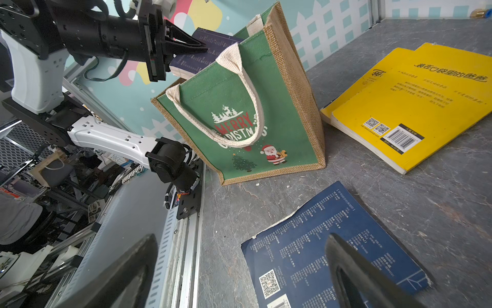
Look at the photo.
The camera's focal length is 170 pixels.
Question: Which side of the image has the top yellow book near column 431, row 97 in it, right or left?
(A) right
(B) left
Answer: A

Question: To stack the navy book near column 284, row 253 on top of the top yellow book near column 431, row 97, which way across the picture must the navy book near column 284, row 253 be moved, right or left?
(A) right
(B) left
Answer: A

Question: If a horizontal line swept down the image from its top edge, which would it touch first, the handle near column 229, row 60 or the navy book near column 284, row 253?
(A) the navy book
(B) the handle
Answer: B

